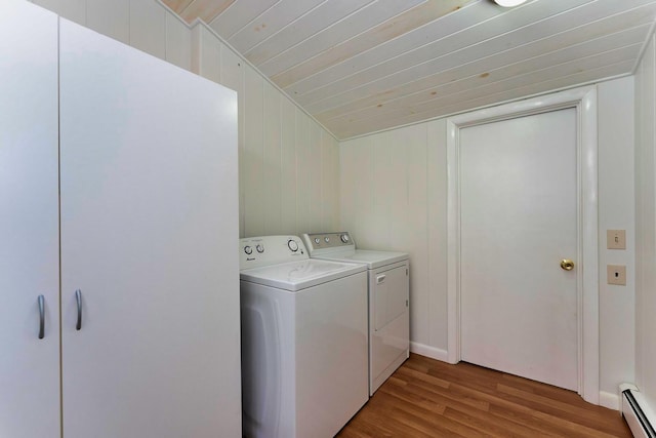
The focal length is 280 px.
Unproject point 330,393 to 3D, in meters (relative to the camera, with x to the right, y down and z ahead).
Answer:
(0.01, 0.91, 1.45)

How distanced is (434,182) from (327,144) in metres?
1.03

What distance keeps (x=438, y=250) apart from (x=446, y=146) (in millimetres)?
832

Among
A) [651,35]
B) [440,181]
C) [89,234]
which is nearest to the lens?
[89,234]

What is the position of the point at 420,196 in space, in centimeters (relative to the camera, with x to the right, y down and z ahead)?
(77, -19, 231)

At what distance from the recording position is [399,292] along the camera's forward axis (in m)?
2.12

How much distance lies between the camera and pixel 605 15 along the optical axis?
4.13 feet

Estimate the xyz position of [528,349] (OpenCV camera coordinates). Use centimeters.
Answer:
(141, 91, 195)

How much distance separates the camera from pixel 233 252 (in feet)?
4.06

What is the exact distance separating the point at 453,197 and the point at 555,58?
992 mm

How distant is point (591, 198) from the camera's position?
5.47 ft

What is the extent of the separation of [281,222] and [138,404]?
1376 millimetres

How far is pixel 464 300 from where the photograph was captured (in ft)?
7.18

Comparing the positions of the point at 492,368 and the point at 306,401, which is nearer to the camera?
the point at 306,401

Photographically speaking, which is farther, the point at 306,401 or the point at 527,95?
the point at 527,95

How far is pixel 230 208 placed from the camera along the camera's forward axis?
1.22m

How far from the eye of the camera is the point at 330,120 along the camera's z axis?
2.45 meters

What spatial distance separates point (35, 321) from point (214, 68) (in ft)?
4.96

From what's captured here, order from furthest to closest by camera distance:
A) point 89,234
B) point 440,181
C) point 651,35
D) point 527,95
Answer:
point 440,181 > point 527,95 > point 651,35 > point 89,234

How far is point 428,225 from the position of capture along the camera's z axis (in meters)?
2.28

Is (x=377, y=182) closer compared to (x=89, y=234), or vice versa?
(x=89, y=234)

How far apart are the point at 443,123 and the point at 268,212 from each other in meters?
1.54

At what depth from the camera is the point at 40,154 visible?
77 centimetres
